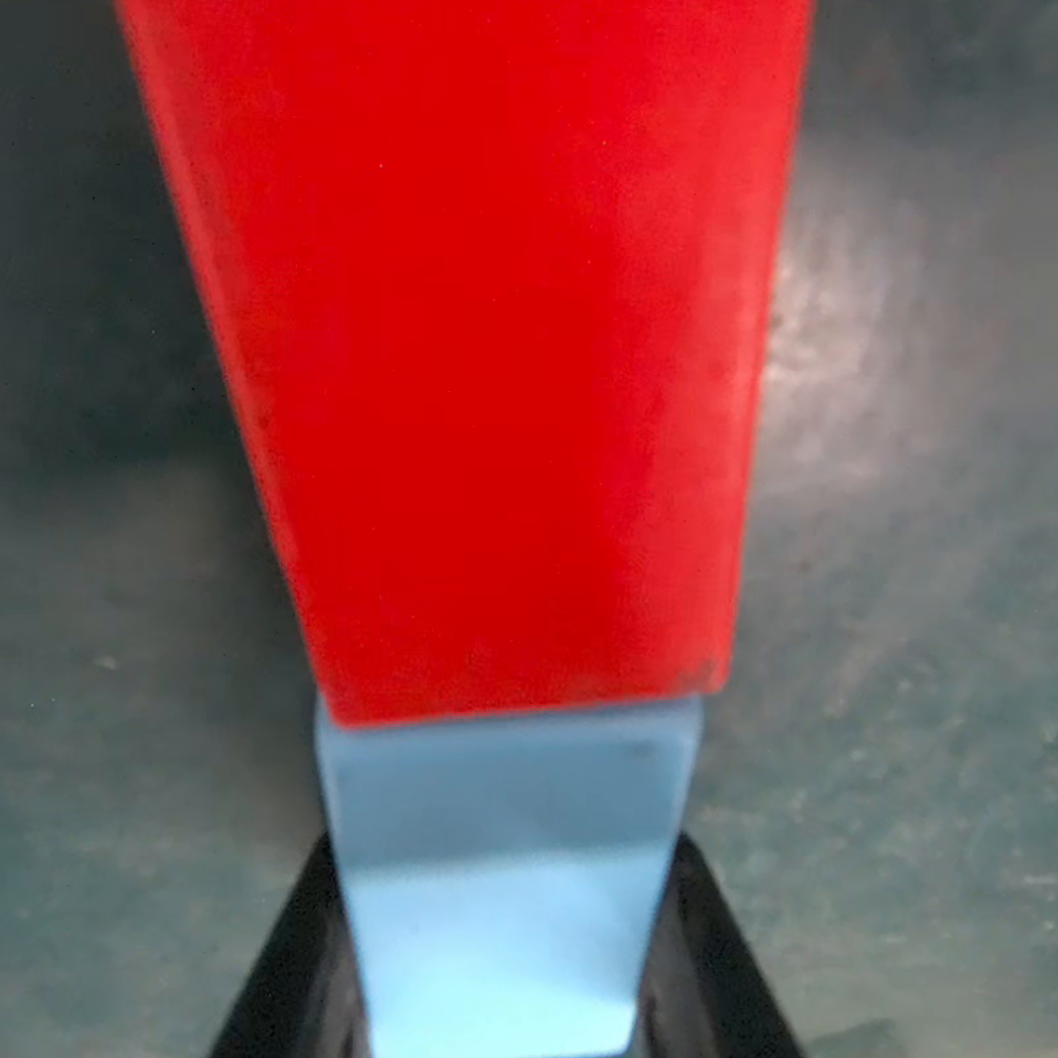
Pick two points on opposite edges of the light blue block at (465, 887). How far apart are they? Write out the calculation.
Actual size ~ 2.9 cm
Edge pixels: (341, 890), (663, 884)
Size in pixels = sqrt((663 - 341)**2 + (890 - 884)**2) = 322 px
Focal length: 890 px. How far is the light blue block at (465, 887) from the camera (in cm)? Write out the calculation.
Distance from the camera = focal length * actual size / size in pixels = 890 * 2.9 / 322 = 8.0 cm
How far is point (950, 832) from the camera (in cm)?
9.8
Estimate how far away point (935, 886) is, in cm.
10.5
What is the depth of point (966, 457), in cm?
6.7
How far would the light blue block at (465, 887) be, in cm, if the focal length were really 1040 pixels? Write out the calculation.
Distance from the camera = focal length * actual size / size in pixels = 1040 * 2.9 / 322 = 9.4 cm
